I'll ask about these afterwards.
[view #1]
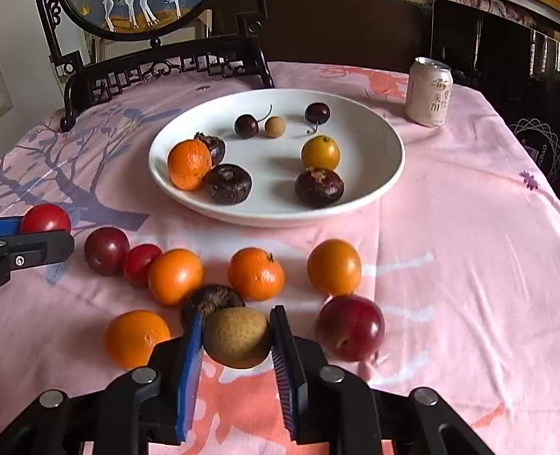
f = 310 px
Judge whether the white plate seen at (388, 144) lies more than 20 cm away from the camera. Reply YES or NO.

YES

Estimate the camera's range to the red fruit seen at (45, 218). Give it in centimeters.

About 13.9 cm.

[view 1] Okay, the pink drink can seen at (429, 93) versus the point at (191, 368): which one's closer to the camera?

Should be the point at (191, 368).

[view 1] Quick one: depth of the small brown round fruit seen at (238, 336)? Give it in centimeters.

It's about 10.3 cm away.

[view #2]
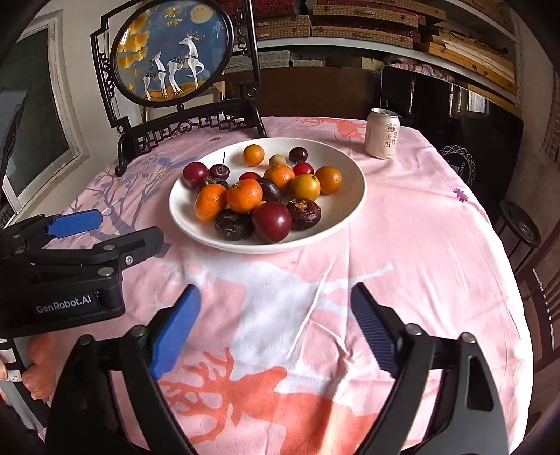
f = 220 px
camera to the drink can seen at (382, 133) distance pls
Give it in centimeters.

Around 32.8 cm.

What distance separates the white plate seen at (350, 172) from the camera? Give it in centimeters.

The depth is 28.0 cm.

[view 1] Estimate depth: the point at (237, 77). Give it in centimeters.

Around 54.3 cm.

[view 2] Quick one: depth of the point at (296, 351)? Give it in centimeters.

About 14.9 cm.

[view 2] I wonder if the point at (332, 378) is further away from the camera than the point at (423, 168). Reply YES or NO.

NO

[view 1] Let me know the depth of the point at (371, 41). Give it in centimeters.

About 96.2 cm.

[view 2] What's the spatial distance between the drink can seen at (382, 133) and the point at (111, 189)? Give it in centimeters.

Looks like 57.8 cm.

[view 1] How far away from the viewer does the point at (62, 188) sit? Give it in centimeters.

The camera is 31.8 cm from the point at (62, 188).

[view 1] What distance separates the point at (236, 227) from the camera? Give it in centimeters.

It's roughly 25.9 cm from the lens.

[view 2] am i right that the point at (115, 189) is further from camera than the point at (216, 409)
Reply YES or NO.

YES

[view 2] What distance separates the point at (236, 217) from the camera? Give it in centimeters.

22.3 cm or so.

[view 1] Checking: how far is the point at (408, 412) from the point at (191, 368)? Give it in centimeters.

~6.1 cm

